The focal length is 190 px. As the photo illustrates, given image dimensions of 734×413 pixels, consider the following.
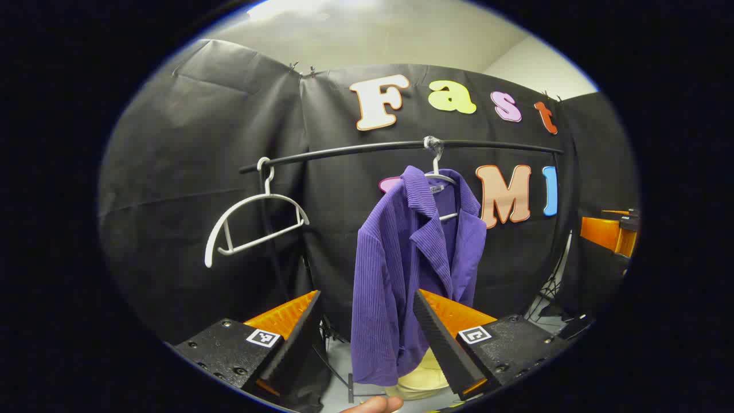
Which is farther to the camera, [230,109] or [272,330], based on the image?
[230,109]

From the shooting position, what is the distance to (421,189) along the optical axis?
0.840ft

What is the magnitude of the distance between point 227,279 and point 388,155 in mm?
709

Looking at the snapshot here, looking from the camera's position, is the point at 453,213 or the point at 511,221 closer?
the point at 453,213

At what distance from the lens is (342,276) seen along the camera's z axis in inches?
27.63

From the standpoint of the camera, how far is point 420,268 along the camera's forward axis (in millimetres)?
258

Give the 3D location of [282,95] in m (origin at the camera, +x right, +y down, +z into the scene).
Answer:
(-0.341, -0.526, 0.546)

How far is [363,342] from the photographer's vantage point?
21.2 centimetres

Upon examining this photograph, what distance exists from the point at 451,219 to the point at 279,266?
39.9 centimetres

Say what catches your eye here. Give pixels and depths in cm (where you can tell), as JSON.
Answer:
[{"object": "purple ribbed jacket", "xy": [402, 269], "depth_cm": 25.1}, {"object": "empty white hanger", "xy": [252, 221]}, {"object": "black rail", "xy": [390, 146], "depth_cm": 32.0}, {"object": "pale cream hamper", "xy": [422, 381]}]

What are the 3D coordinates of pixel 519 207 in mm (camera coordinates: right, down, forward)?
(657, -12, 583)

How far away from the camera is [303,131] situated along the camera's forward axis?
66.0cm

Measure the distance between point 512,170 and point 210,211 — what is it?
1.036 metres

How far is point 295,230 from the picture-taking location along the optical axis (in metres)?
0.673

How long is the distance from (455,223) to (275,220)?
53.6cm

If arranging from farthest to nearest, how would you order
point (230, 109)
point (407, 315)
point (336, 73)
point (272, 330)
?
1. point (336, 73)
2. point (230, 109)
3. point (407, 315)
4. point (272, 330)

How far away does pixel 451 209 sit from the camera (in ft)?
1.186

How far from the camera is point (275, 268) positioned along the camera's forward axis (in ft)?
1.187
